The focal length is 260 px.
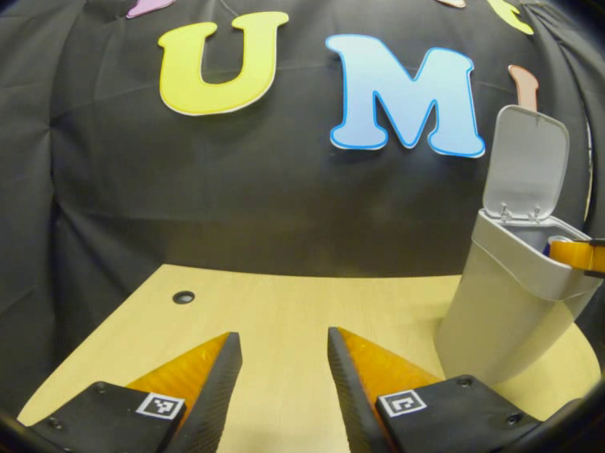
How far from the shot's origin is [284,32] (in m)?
0.451

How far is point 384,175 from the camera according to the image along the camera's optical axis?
578 millimetres

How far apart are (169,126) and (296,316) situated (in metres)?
0.616

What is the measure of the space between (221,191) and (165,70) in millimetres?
407

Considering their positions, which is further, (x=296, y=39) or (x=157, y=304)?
(x=157, y=304)

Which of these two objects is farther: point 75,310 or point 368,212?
point 75,310

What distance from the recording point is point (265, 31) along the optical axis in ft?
1.447

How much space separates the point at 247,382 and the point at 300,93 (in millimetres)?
680

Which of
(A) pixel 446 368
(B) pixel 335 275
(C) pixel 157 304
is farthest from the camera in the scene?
(B) pixel 335 275

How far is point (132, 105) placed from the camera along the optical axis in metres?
0.518

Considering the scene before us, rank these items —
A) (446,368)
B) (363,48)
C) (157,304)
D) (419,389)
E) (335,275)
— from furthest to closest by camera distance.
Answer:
1. (335,275)
2. (157,304)
3. (363,48)
4. (446,368)
5. (419,389)

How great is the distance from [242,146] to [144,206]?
0.348m

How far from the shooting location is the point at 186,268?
0.733 m

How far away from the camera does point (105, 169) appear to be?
0.589 metres

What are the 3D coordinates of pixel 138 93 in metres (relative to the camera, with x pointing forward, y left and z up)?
(0.506, 0.436, 0.411)

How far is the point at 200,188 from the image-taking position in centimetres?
60.6

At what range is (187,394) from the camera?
0.072 meters

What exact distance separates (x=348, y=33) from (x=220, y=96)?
359 millimetres

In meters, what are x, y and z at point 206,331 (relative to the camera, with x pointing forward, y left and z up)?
(0.494, 0.206, -0.265)

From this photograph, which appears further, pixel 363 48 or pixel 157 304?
pixel 157 304

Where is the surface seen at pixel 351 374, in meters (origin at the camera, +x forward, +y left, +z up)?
(0.092, -0.022, -0.072)

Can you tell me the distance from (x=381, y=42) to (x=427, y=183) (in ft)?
1.361

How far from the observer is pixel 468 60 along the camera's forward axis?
42.1cm
